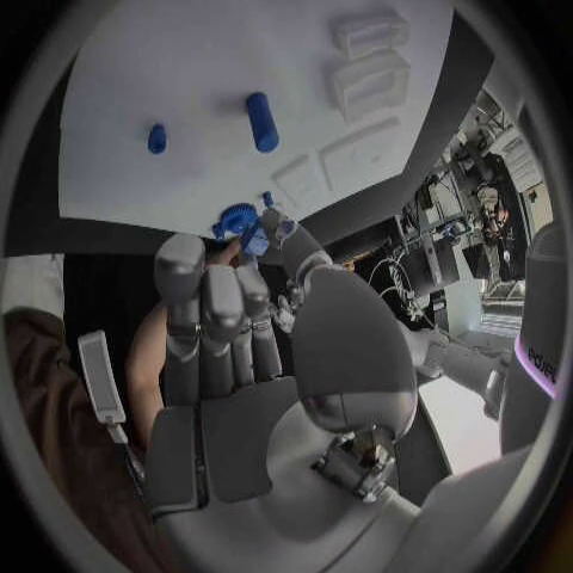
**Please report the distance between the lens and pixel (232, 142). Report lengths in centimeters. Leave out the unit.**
11.9

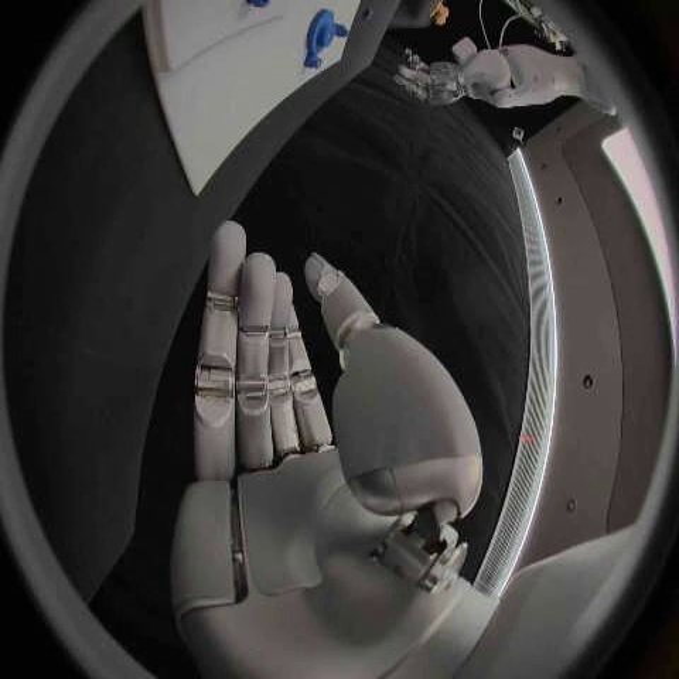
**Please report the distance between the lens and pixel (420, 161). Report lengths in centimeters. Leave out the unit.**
83.4

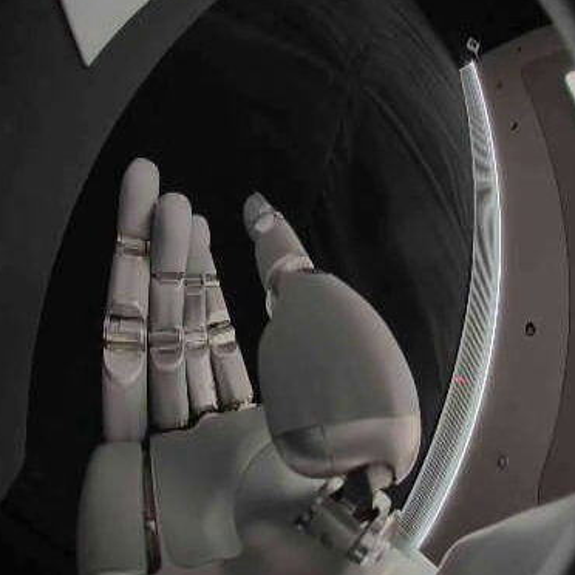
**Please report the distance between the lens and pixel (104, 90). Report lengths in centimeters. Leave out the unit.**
12.2

